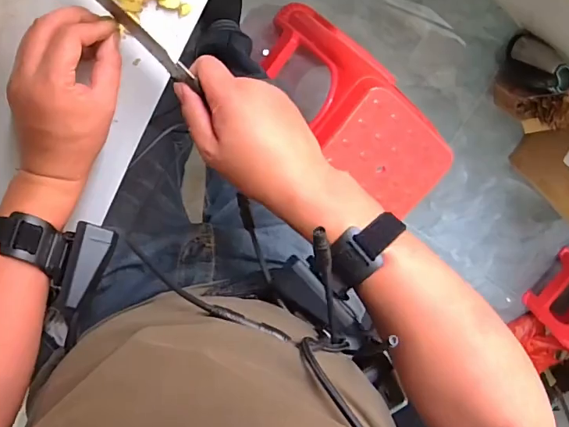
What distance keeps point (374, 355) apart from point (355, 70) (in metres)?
0.667

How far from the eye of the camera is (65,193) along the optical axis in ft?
1.156

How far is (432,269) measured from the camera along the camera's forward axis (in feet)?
1.098

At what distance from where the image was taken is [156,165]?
0.666 metres

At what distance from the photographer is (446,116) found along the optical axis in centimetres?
153.7

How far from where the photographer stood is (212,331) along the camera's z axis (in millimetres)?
293

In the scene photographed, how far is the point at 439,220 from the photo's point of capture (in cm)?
176.0

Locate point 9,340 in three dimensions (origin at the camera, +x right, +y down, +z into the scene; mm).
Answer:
(-194, 89, 293)

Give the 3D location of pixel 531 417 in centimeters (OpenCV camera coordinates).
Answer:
(18.3, 12.6, 28.2)

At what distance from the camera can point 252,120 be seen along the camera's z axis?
0.354m

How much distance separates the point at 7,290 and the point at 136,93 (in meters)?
0.209

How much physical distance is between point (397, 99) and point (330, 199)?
1.992 feet

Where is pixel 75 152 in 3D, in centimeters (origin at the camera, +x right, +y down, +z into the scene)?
(-15.5, -5.0, 33.7)

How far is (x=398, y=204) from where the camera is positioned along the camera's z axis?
103.1 centimetres

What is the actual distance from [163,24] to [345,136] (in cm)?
57.8

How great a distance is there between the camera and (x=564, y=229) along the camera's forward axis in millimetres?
2162
